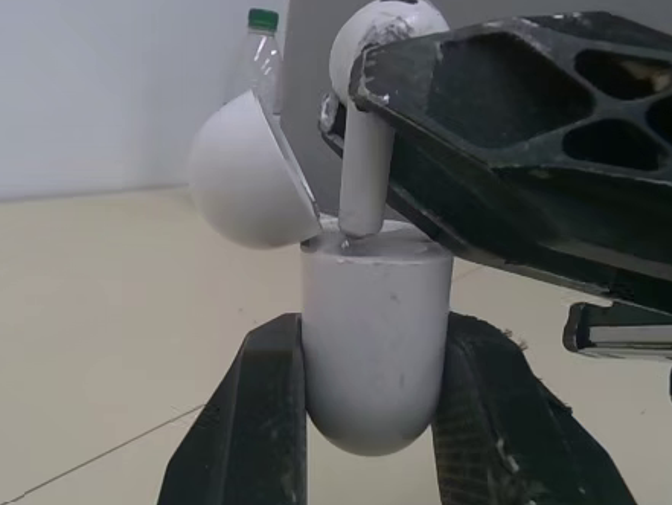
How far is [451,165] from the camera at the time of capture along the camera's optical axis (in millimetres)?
67

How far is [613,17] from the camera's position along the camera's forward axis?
6.9cm

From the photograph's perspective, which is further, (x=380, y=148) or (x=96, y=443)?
(x=96, y=443)

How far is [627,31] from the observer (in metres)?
0.07

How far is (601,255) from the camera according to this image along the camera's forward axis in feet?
0.23

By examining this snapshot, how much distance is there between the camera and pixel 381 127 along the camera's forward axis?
0.07m

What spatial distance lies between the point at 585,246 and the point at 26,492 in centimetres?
23.7

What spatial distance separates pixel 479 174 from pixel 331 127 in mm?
26

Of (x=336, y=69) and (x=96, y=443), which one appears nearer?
(x=336, y=69)

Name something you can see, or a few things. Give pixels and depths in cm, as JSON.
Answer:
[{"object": "white earbud case", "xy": [377, 336], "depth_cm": 7.5}]

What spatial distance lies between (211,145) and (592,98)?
0.04 m

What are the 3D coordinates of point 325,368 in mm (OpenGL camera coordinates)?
(-1, -15, -79)

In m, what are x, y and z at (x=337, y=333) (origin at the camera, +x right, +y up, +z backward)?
(0.000, -0.010, -0.076)

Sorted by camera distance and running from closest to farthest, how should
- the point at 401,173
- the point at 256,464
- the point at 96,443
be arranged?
the point at 256,464 → the point at 401,173 → the point at 96,443

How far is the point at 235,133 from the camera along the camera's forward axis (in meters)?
0.07

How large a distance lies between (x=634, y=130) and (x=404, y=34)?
2.9 centimetres

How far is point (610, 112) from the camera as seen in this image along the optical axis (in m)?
0.06

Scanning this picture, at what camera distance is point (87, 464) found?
24.6 centimetres
